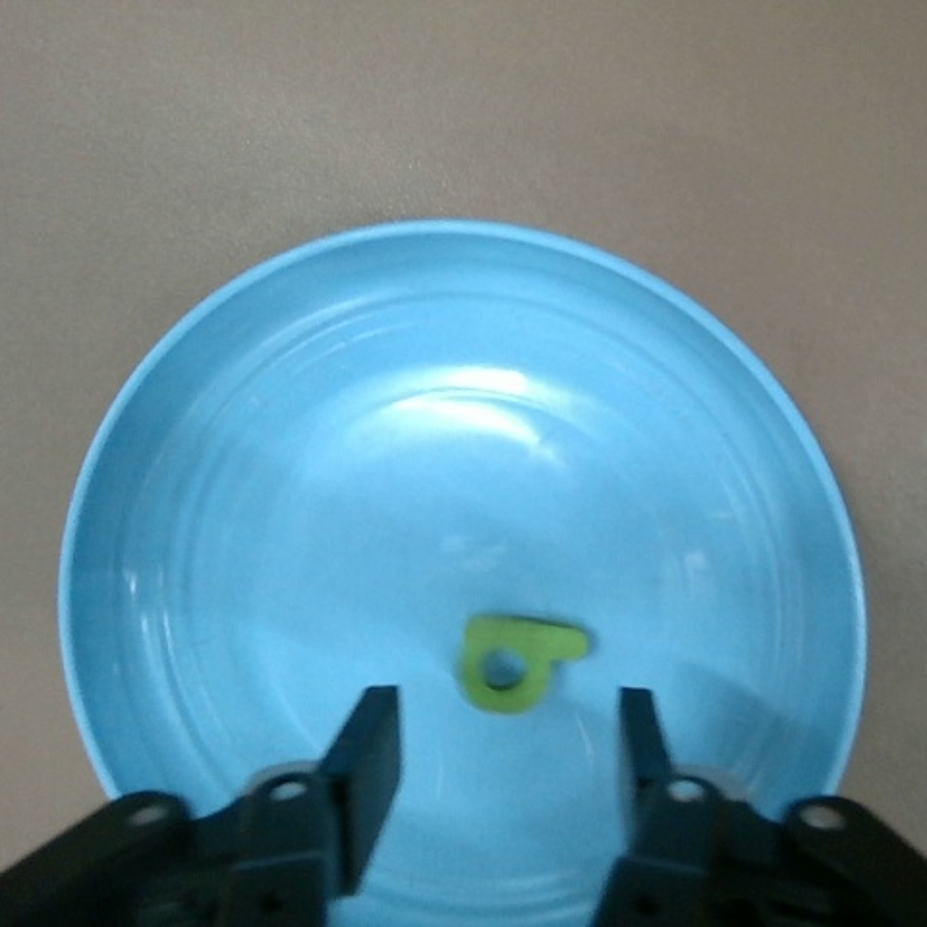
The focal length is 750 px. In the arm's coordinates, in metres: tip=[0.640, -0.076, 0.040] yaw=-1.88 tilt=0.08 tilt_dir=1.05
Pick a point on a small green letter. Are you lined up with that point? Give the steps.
Small green letter: pixel (514, 663)
Where the gripper would land: (522, 699)
Gap right in the picture ≈ -0.002 m
Gap up in the picture ≈ 0.009 m
Picture right, in the arm's axes = (cos(yaw), sin(yaw)) = (cos(-1.88), sin(-1.88)) = (-0.304, -0.953)
Picture up, in the arm's axes = (-sin(yaw), cos(yaw)) = (0.953, -0.304)
Move = gap right * picture right + gap up * picture up = -0.002 * (-0.304, -0.953) + 0.009 * (0.953, -0.304) = (0.009, -0.001) m
Goal = tip + move = (0.640, -0.076) + (0.009, -0.001) = (0.649, -0.077) m
Distance to move = sqrt(0.009^2 + (-0.001)^2) = 0.009 m
Lined up (within 0.02 m)? 0.009 < 0.02, so yes
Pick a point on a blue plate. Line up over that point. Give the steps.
Blue plate: pixel (221, 543)
Where the gripper would land: (522, 699)
Gap right in the picture ≈ -0.079 m
Gap up in the picture ≈ 0.042 m
Picture right, in the arm's axes = (cos(yaw), sin(yaw)) = (cos(-1.88), sin(-1.88)) = (-0.304, -0.953)
Picture up, in the arm's axes = (-sin(yaw), cos(yaw)) = (0.953, -0.304)
Move = gap right * picture right + gap up * picture up = -0.079 * (-0.304, -0.953) + 0.042 * (0.953, -0.304) = (0.064, 0.063) m
Goal = tip + move = (0.640, -0.076) + (0.064, 0.063) = (0.704, -0.013) m
Distance to move = sqrt(0.064^2 + 0.063^2) = 0.090 m
Lined up before moving (within 0.02 m)? 0.090 >= 0.02, so no
